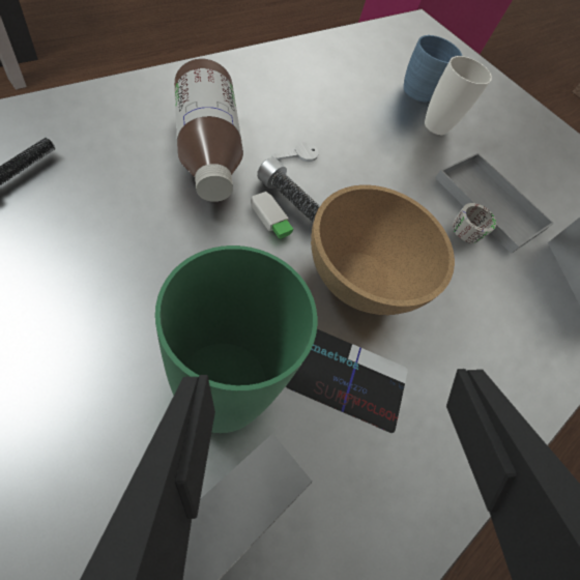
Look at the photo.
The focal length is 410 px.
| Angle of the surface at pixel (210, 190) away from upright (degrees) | 0 |
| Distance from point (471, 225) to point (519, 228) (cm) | 8.1 |
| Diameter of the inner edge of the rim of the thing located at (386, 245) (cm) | 10.3 |
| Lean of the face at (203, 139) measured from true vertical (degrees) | 55 |
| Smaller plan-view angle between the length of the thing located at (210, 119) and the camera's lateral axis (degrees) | 80 |
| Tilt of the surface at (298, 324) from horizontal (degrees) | 89 |
